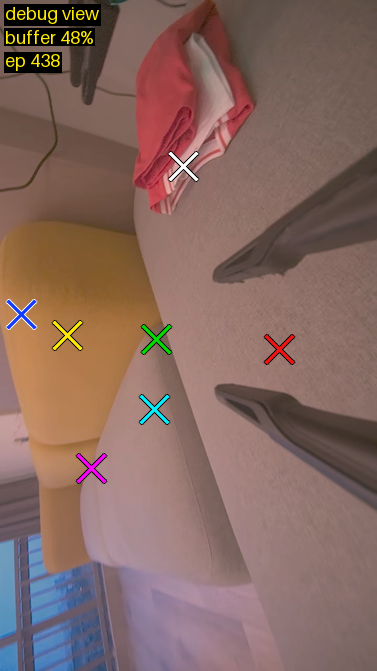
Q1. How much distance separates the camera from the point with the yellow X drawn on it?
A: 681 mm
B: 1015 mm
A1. A

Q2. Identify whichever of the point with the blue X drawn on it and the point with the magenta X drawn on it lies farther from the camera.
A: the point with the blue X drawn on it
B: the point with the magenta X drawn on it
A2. B

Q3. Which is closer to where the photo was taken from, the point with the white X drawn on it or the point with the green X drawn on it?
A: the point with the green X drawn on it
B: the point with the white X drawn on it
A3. B

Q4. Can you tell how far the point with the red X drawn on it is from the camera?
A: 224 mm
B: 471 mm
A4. A

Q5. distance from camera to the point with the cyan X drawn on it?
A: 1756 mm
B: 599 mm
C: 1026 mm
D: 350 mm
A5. B

